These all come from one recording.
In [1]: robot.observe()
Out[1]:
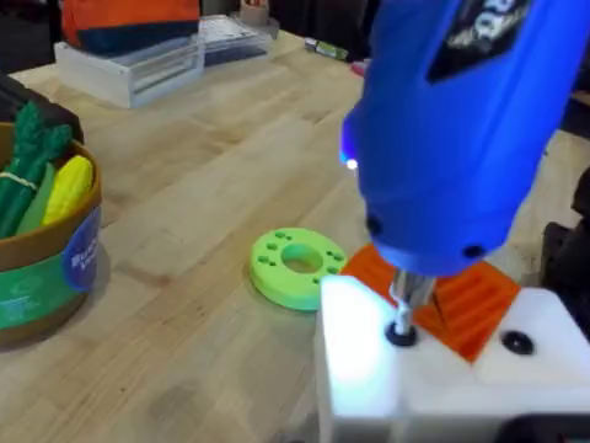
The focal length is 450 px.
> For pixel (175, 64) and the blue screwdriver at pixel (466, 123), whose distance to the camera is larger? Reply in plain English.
It's pixel (175, 64).
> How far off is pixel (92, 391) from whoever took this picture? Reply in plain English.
The depth is 28.4 centimeters.
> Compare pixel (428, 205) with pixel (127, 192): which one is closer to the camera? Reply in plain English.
Pixel (428, 205) is closer.
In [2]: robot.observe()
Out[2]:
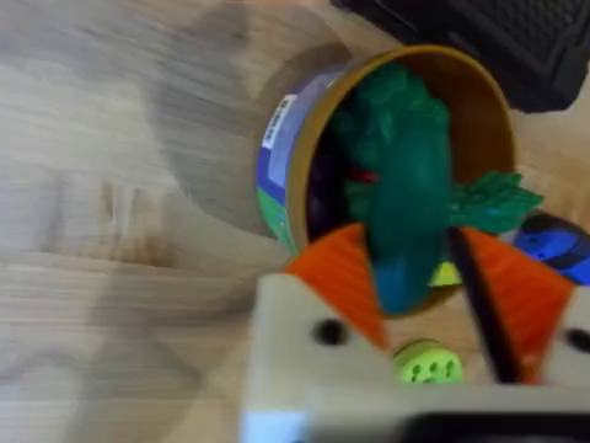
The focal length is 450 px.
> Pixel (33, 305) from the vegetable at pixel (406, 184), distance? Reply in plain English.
Looks like 21.3 centimeters.
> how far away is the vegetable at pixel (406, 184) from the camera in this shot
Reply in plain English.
Roughly 18.2 centimeters from the viewpoint.
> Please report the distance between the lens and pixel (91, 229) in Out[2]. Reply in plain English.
25.5 centimeters from the camera.
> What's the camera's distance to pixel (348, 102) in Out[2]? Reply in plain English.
I'd say 23.5 centimeters.
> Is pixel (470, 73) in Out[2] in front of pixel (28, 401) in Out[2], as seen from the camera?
yes
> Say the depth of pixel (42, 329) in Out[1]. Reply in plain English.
Depth: 30.1 centimeters.
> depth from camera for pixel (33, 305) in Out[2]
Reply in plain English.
The camera is 25.2 centimeters from pixel (33, 305) in Out[2].
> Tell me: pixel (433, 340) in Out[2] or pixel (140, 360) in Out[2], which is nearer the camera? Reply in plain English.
The closer one is pixel (140, 360) in Out[2].
